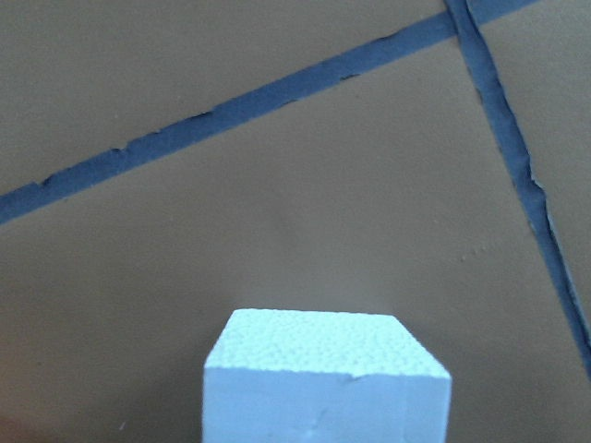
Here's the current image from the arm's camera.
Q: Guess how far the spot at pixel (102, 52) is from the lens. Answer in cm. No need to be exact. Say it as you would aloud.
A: sixteen centimetres
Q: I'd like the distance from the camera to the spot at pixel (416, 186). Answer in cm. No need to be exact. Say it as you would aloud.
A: sixteen centimetres
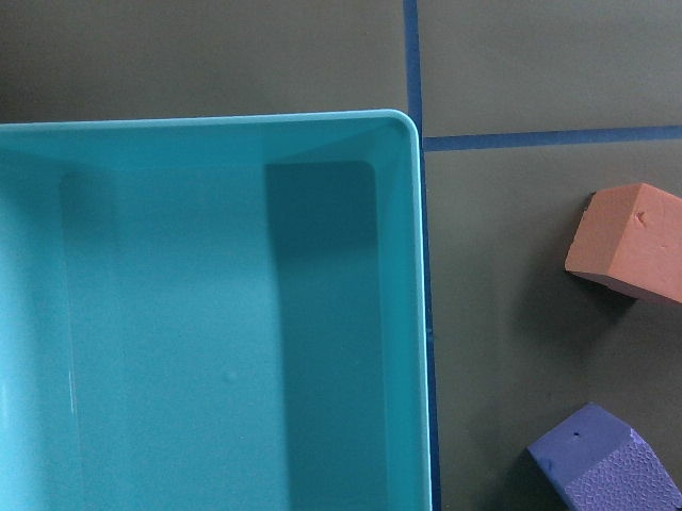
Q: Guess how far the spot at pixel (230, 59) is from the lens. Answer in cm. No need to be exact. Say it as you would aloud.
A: thirty-five centimetres
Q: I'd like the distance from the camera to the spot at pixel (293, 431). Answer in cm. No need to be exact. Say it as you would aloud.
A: thirty-six centimetres
